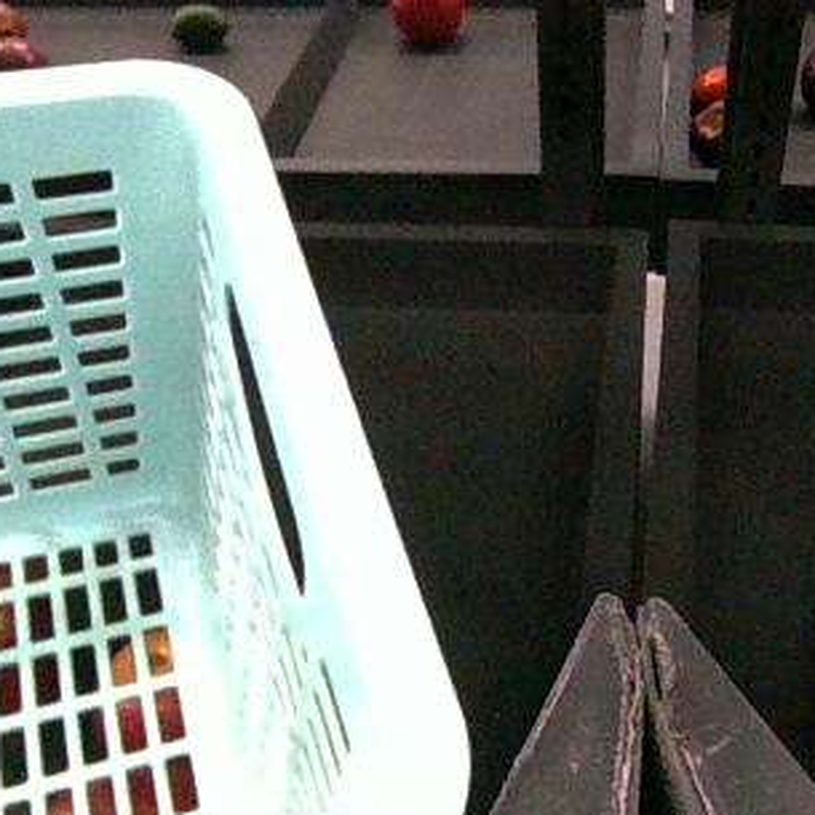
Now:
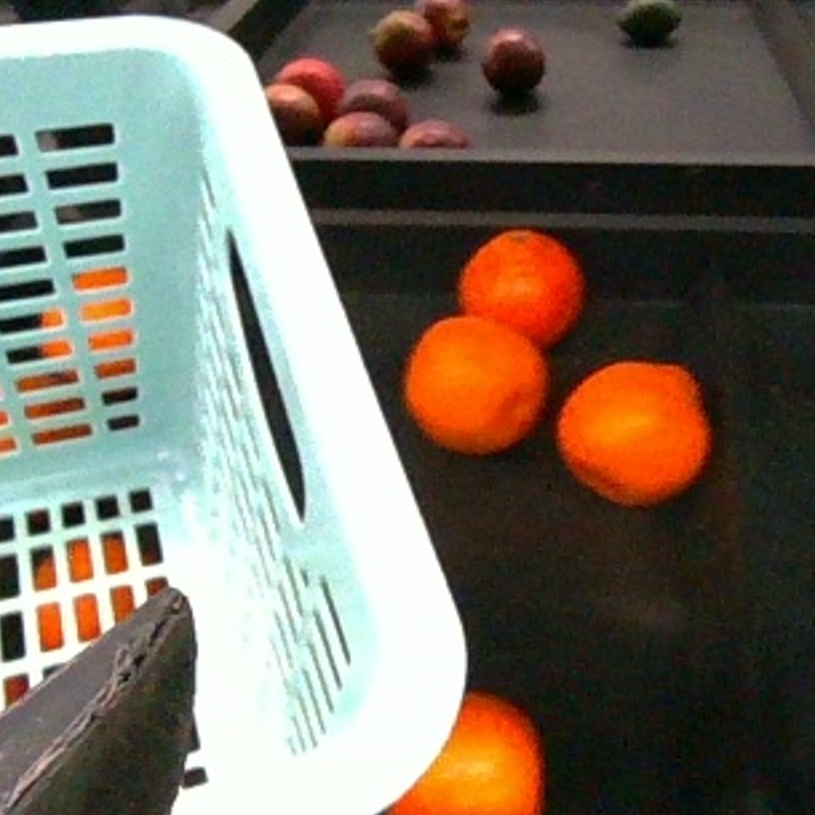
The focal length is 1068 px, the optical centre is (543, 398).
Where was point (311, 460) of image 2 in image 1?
[309, 541]
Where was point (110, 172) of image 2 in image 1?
[109, 218]
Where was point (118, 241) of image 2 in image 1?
[117, 287]
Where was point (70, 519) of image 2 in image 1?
[68, 566]
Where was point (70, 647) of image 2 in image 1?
[67, 701]
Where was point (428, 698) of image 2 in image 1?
[430, 798]
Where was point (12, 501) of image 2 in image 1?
[9, 546]
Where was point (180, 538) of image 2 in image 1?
[179, 586]
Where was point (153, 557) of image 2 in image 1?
[153, 605]
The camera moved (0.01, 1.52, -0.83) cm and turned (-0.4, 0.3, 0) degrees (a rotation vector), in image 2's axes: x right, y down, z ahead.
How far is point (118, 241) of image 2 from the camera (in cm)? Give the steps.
Same point in image 1: (117, 287)
Lens distortion: small
Without the rotation = (117, 287) rotated by (0.4, -0.3, 0) degrees = (110, 279)
Shift in y = 279 - 241 = 38 px
Pixels from centre = 279 - 398 = -119 px
Depth = (focal length * move down - pixels from centre * move ahead) / shift = (1068 * 1.52 - (-119) * (-0.83)) / 38 = (1623.36 - 98.77) / 38 = 1524.59 / 38 = 40.1 cm
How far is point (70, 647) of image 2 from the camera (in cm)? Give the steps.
Same point in image 1: (67, 701)
Lens distortion: small
Without the rotation = (67, 701) rotated by (0.4, -0.3, 0) degrees = (61, 694)
Shift in y = 694 - 647 = 47 px
Pixels from centre = 694 - 398 = 296 px
Depth = (focal length * move down - pixels from centre * move ahead) / shift = (1068 * 1.52 - 296 * (-0.83)) / 47 = (1623.36 - (-245.68)) / 47 = 1869.04 / 47 = 39.8 cm
